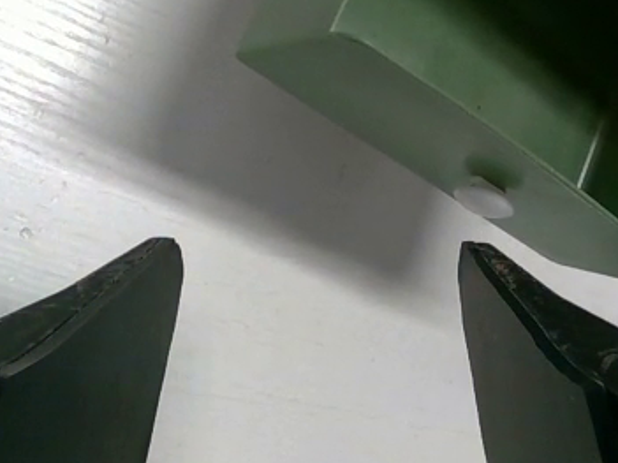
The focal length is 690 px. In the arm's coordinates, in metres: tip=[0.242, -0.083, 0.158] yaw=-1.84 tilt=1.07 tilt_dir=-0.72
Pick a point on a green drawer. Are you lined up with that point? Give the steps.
Green drawer: pixel (483, 4)
Spot straight below the gripper: (93, 231)
Error right in the image ~ 0.124 m
Error up in the image ~ 0.090 m
Image right, in the arm's axes = (cos(yaw), sin(yaw)) = (cos(-1.84), sin(-1.84)) = (-0.266, -0.964)
Image up, in the arm's axes = (-sin(yaw), cos(yaw)) = (0.964, -0.266)
Move = error right * image right + error up * image up = 0.124 * (-0.266, -0.964) + 0.090 * (0.964, -0.266) = (0.054, -0.143) m
Goal = tip + move = (0.242, -0.083) + (0.054, -0.143) = (0.296, -0.226) m
Distance to move = sqrt(0.054**2 + (-0.143)**2) = 0.153 m
Lined up (within 0.02 m)? 0.153 >= 0.02, so no
